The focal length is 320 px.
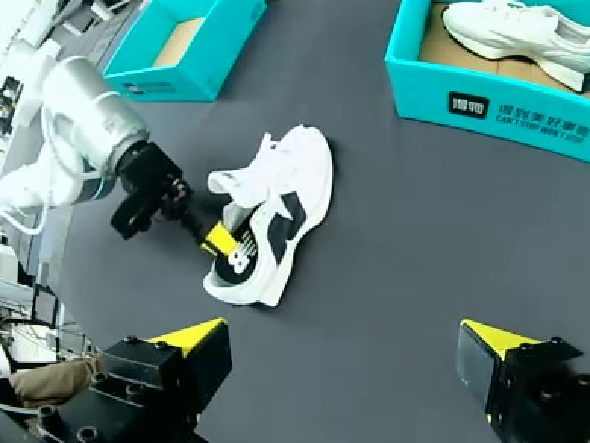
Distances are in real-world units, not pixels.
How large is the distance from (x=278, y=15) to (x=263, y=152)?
0.414 m

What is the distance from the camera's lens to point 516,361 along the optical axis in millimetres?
67

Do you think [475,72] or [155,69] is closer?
[475,72]

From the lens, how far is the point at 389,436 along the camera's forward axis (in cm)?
37.7

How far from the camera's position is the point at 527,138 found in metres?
0.364

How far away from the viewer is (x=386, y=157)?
46.7 centimetres

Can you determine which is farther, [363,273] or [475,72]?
[363,273]

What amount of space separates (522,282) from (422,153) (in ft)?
0.795

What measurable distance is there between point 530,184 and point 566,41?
0.789ft

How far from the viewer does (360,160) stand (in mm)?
484

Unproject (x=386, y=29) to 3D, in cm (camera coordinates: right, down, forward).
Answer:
(16.4, -37.3, 51.9)

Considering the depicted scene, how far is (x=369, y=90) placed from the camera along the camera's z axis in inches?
19.81

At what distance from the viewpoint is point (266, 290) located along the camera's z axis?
1.444 feet

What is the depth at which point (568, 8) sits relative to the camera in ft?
1.025

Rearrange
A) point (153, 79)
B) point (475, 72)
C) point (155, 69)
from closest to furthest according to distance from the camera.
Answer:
point (475, 72) < point (155, 69) < point (153, 79)

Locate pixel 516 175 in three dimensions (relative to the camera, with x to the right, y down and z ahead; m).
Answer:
(0.318, -0.066, 0.378)

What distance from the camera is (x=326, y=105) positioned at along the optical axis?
531 mm

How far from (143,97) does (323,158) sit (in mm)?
588

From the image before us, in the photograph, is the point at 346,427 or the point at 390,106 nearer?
the point at 346,427

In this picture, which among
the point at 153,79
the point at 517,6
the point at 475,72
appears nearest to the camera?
the point at 475,72

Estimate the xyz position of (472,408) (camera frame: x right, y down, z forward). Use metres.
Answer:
(0.234, 0.268, 0.338)

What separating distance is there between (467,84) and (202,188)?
1.620 ft

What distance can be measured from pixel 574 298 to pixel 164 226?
0.737m
